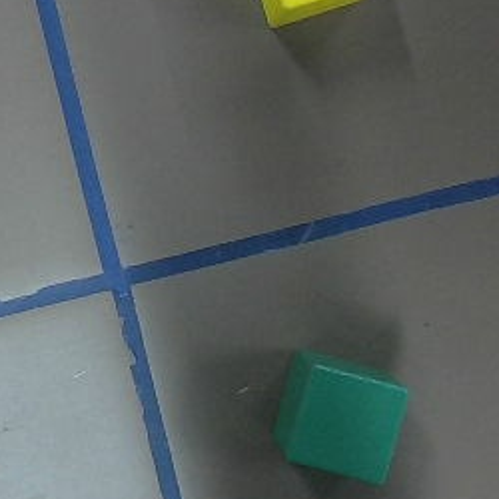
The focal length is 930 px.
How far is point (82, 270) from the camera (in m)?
0.492
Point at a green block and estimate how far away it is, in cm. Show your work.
Location: (340, 422)
Endpoints: (326, 469), (353, 366)
Span in the image = sqrt((353 - 326)**2 + (469 - 366)**2) = 106 px
Actual span ~ 5.1 cm
Distance = focal length * actual span / span in the image = 930 * 5.1 / 106 = 44.7 cm
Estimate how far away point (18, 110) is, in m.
0.481
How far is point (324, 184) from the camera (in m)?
0.486
